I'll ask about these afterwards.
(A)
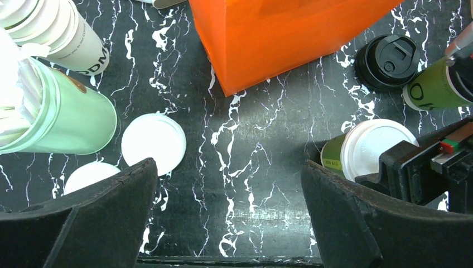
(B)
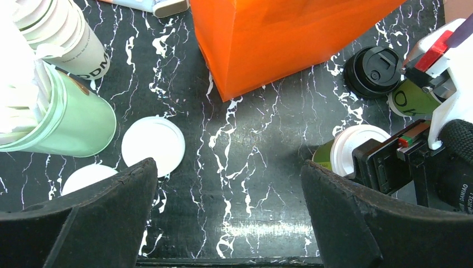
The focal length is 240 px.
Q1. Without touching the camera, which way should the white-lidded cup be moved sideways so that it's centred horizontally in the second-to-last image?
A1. right

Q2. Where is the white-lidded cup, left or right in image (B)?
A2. right

